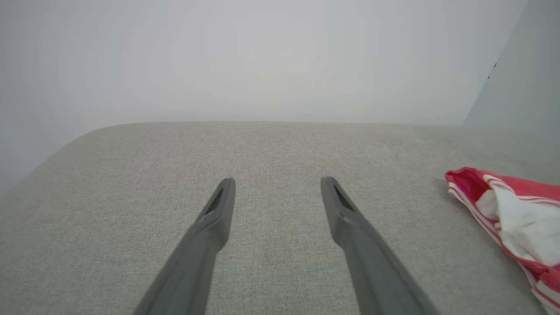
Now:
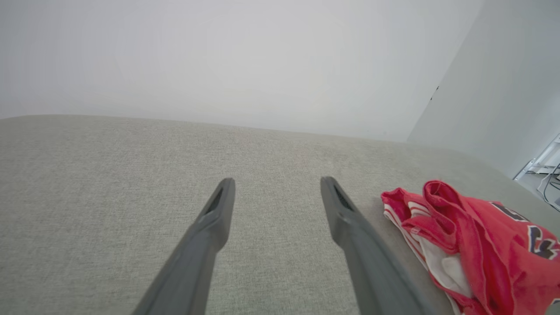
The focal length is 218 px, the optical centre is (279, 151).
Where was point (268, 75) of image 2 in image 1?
[313, 71]
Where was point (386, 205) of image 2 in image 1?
[450, 184]
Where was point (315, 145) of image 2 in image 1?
[368, 132]
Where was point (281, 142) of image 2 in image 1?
[333, 132]
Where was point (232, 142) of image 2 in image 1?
[289, 135]
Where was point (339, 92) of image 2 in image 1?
[385, 80]
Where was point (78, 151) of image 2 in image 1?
[167, 149]
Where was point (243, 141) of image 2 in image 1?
[298, 133]
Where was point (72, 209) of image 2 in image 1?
[174, 193]
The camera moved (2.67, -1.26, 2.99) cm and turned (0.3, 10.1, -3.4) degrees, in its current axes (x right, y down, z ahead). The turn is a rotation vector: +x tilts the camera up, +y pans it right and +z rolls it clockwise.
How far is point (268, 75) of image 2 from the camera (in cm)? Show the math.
In image 1: (313, 71)
Lens distortion: small
With the camera's turn undone = (313, 71) rotated by (-0.3, -10.1, 3.4) degrees = (279, 74)
Shift in x = 279 - 268 = 11 px
Pixels from centre = 279 - 279 = 0 px
Depth = (focal length * move right - pixels from centre * move ahead) / shift = (218 * 2.67 - 0 * 2.99) / 11 = (582.06 - 0) / 11 = 582.06 / 11 = 52.9 cm
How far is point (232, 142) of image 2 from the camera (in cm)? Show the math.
In image 1: (289, 135)
Lens distortion: small
With the camera's turn undone = (289, 135) rotated by (-0.3, -10.1, 3.4) degrees = (251, 136)
Shift in x = 251 - 232 = 19 px
Pixels from centre = 251 - 279 = -28 px
Depth = (focal length * move right - pixels from centre * move ahead) / shift = (218 * 2.67 - (-28) * 2.99) / 19 = (582.06 - (-83.72)) / 19 = 665.78 / 19 = 35.0 cm
